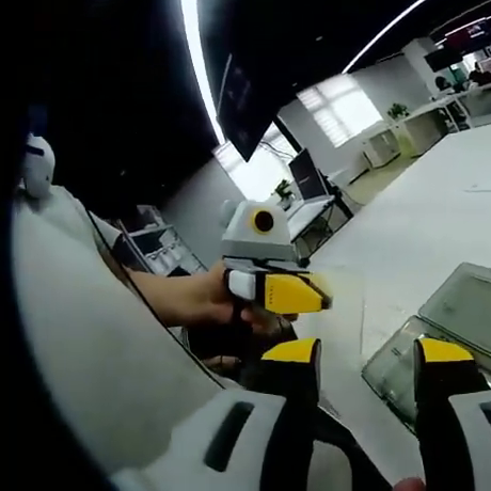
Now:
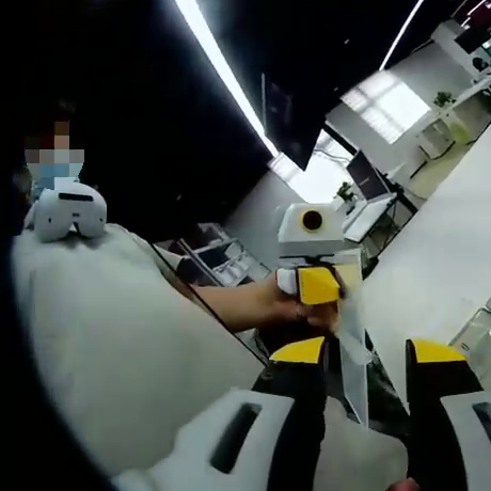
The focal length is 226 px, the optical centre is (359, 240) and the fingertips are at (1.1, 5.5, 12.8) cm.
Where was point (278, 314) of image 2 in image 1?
[207, 314]
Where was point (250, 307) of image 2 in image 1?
[180, 303]
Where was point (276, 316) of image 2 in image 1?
[206, 316]
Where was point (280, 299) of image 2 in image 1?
[216, 299]
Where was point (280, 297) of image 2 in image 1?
[218, 298]
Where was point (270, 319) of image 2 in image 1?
[198, 319]
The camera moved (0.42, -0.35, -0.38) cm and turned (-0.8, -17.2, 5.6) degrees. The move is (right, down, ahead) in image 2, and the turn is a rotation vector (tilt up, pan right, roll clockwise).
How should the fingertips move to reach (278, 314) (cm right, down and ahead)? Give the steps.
Match in image 1: (207, 314)
Lens distortion: too large to triangulate
Estimated depth ≈ 29.7 cm
Right of the camera ≈ -11.8 cm
Down from the camera ≈ 10.7 cm
From the fingertips = (right, down, depth) - fingertips = (-11.8, 10.7, 29.7) - (1.1, 5.5, 12.8) = (-12.9, 5.2, 16.9) cm
Would the fingertips close on that exact spot? no
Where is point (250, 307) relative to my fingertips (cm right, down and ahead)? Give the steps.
Match in image 1: (180, 303)
Lens distortion: too large to triangulate
Estimated depth ≈ 31.4 cm
Right of the camera ≈ -17.2 cm
Down from the camera ≈ 10.7 cm
From the fingertips = (right, down, depth) - fingertips = (-17.2, 10.7, 31.4) - (1.1, 5.5, 12.8) = (-18.3, 5.2, 18.6) cm
Would the fingertips close on that exact spot? no
